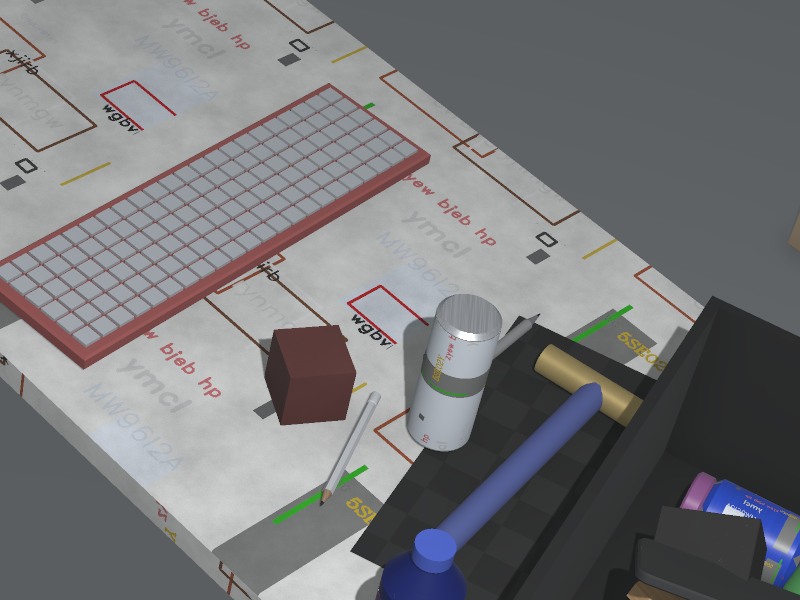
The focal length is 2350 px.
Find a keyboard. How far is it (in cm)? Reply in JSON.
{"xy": [203, 223], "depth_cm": 203.2}
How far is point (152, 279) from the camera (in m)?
1.969
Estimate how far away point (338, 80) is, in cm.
224.2
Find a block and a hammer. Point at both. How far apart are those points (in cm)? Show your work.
Block: at (309, 375), depth ≈ 186.6 cm
Hammer: at (544, 439), depth ≈ 190.3 cm
Difference in the image plane ≈ 19.6 cm
Depth difference = 190.3 − 186.6 = 3.7 cm
Straight-line distance = √(difference in the image plane² + depth difference²) = √(19.6² + 3.7²) = 19.9 cm
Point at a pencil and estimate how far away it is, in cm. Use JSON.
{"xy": [350, 446], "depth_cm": 188.2}
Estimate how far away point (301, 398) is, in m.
1.880
